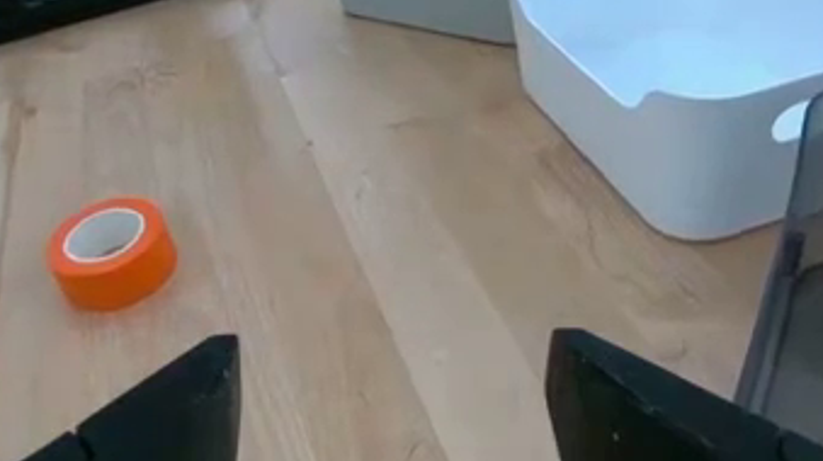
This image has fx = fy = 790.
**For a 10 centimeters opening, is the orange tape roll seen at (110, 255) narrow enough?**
Yes

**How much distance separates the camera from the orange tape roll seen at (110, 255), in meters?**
0.383 meters.

